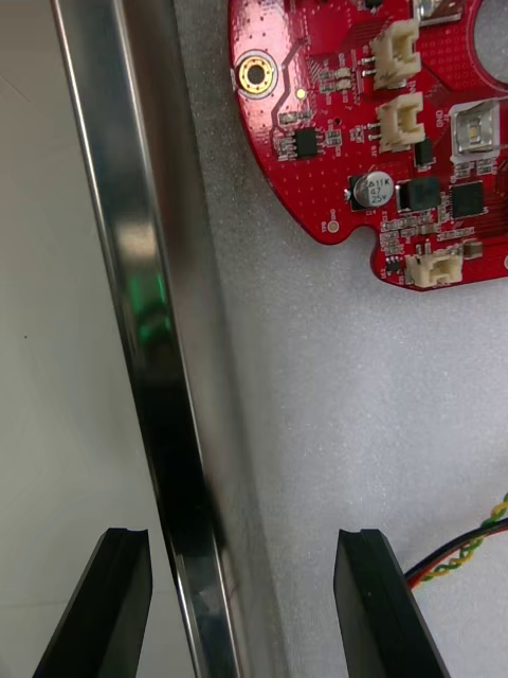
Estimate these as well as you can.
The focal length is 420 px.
**Question:** Tell me the distance from the viewpoint to the spot at (284, 156). Use mm. A rough figure will do. Spell it out.
**Answer:** seventy-eight millimetres

**Question:** what is distance of the round red circuit board @ (370, 137) to the camera
Use mm. A rough figure will do. Spell it out.
**Answer:** seventy-seven millimetres

**Question:** Tell me which of the spot at (300, 668) and the spot at (91, 106) is more distant from the lens.
**Answer:** the spot at (300, 668)

**Question:** Depth to the spot at (483, 343), please. Use mm. A rough figure will do. Spell it out.
**Answer:** ninety-eight millimetres

**Question:** What's the range from the camera to the spot at (432, 310) in mm? A rough figure will do. Spell it out.
**Answer:** ninety-six millimetres

**Question:** How far does the camera sit from the spot at (198, 481) in mm? A rough figure will do. Spell it out.
**Answer:** eighty-four millimetres

**Question:** 75 millimetres — is the spot at (220, 377) closer than that to the camera? Return a boolean.
**Answer:** false

